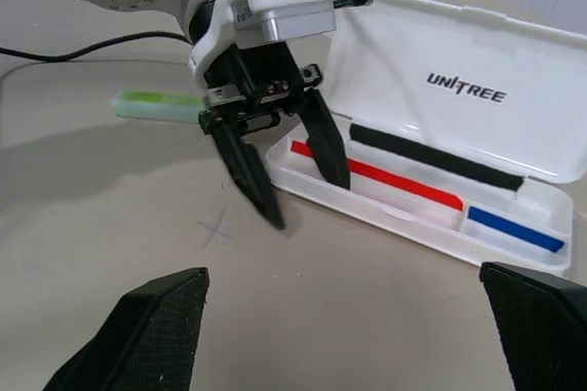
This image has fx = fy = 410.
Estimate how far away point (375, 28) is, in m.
0.29
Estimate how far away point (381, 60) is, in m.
0.30
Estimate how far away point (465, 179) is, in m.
0.30
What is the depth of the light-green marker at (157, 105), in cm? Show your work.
True size ≈ 2.3 cm
Edges: (157, 119), (158, 92)
Size in the image = sqrt((158 - 157)^2 + (119 - 92)^2) = 27 px
Depth = focal length * true size / size in the image = 410 * 2.3 / 27 = 34.9 cm
